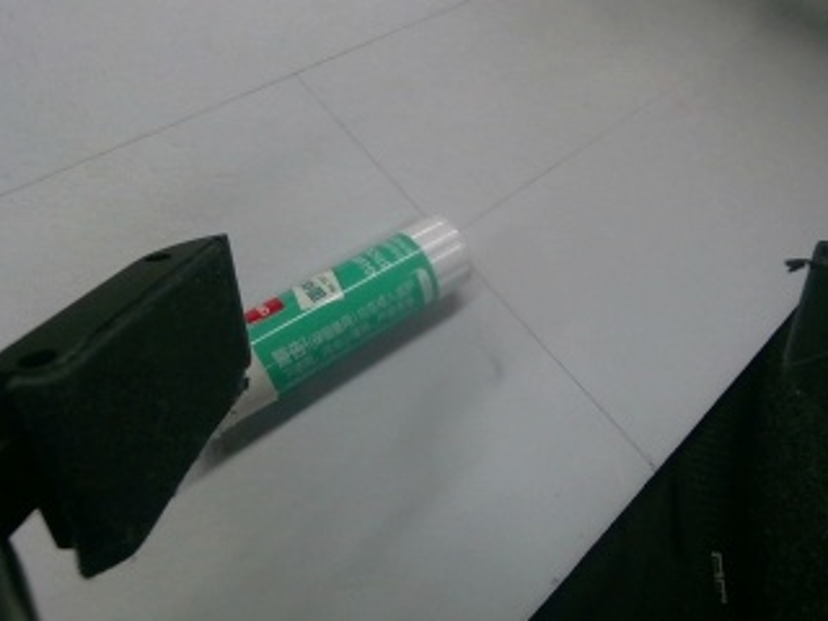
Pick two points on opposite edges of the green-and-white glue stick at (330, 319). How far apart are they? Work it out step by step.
True span ≈ 2.3 cm
Edges: (306, 281), (349, 349)
Apparent span = √((349 - 306)² + (349 - 281)²) = 80 px
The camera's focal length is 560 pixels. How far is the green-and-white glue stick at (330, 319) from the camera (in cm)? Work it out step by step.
Depth = focal length × true span / apparent span = 560 × 2.3 / 80 = 16.1 cm
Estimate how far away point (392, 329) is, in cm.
18.4
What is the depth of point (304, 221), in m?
0.193
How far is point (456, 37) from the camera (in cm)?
24.9
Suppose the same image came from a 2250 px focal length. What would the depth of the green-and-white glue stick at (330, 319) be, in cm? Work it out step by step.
Depth = focal length × true span / apparent span = 2250 × 2.3 / 80 = 64.7 cm
